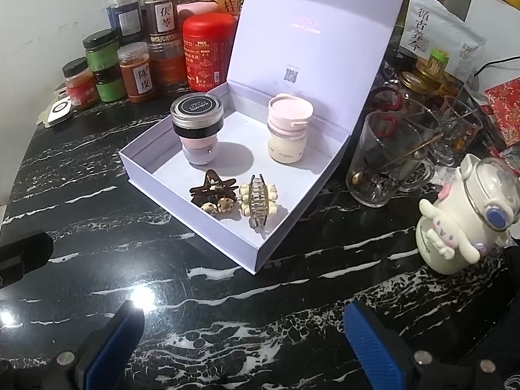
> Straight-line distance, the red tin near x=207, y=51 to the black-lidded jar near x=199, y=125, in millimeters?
221 mm.
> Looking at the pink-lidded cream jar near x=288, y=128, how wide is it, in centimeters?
5.5 cm.
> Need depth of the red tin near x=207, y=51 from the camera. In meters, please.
0.395 m.
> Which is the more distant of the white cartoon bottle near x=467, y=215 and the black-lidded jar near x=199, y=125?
The black-lidded jar.
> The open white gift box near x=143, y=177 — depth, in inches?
12.2 in.
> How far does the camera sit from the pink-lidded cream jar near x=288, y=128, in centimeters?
31.6 cm.
